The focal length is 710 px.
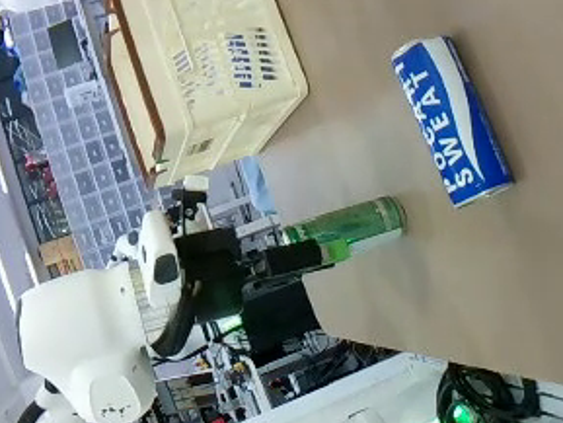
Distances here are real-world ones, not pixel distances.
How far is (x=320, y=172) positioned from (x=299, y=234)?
0.741 ft

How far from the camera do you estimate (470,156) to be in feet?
1.65

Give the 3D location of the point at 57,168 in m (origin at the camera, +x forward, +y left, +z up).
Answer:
(4.646, 1.522, 0.308)

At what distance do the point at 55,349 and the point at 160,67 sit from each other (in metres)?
0.35

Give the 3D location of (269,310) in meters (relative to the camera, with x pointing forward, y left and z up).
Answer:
(2.834, 0.050, -0.398)

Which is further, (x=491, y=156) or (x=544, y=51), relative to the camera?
(x=491, y=156)

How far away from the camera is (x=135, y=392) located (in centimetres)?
66.2

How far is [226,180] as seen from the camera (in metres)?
3.54

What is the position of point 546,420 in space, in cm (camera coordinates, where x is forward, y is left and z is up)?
(81.0, -32.8, -25.8)

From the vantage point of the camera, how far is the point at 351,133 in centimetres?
78.4

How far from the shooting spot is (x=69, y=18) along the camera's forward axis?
4.63 meters

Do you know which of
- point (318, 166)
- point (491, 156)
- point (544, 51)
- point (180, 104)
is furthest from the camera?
point (318, 166)

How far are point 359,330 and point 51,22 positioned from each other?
13.955ft

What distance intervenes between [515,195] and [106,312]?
0.39 meters

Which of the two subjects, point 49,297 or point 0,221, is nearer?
point 49,297

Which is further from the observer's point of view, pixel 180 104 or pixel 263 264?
pixel 180 104

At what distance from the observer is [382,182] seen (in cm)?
75.1

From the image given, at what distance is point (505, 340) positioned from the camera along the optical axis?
607 mm

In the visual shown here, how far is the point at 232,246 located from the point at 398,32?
0.890ft

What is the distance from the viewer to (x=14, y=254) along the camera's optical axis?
15.816 ft

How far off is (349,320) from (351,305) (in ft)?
0.14

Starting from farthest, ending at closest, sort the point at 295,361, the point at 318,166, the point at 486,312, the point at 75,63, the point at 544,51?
the point at 75,63 → the point at 295,361 → the point at 318,166 → the point at 486,312 → the point at 544,51

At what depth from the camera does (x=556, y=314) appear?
0.52m
